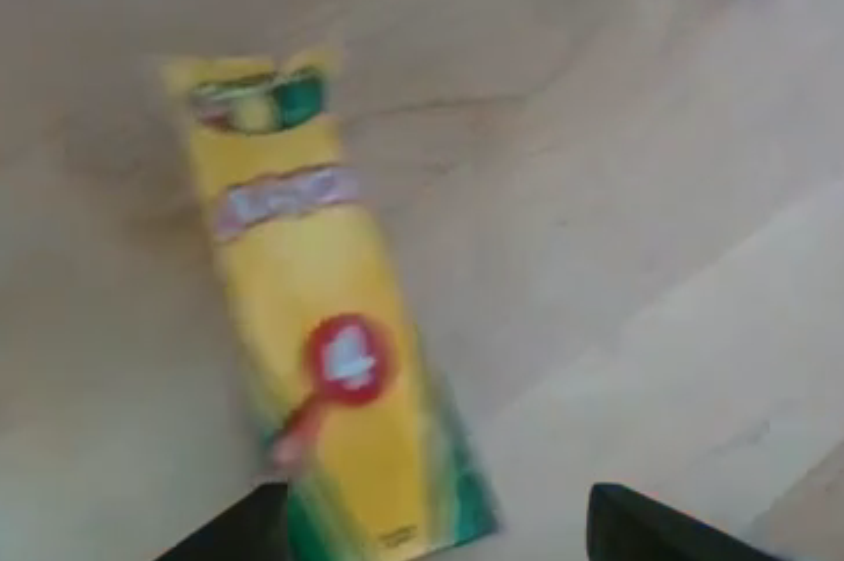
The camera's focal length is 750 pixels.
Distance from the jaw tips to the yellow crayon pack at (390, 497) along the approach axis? That'd be 1.0 cm.
